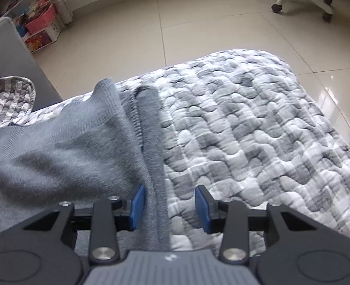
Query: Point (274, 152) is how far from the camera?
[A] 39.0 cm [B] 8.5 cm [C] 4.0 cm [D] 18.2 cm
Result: D
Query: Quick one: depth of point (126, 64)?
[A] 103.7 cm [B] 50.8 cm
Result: A
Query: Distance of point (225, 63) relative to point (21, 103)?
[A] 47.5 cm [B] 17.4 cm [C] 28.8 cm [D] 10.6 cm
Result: A
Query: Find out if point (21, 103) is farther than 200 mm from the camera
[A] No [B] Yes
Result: B
